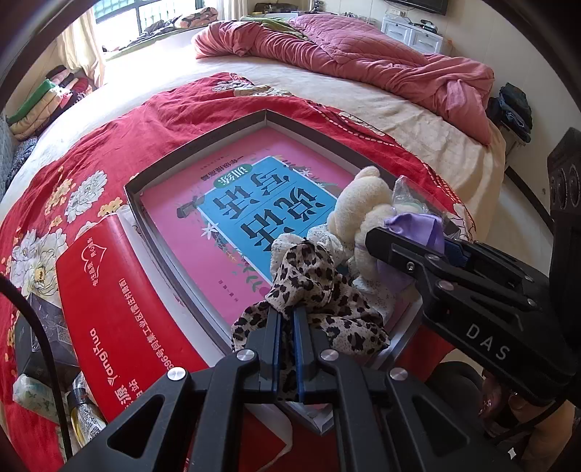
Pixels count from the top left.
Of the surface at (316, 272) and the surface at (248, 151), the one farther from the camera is the surface at (248, 151).
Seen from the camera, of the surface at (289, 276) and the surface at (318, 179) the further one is the surface at (318, 179).
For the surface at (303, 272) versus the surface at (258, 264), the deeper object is the surface at (258, 264).
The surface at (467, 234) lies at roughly 20.3 cm from the camera.
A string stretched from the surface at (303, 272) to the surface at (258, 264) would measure 7.0 cm.
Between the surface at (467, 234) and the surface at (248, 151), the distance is 29.3 cm.
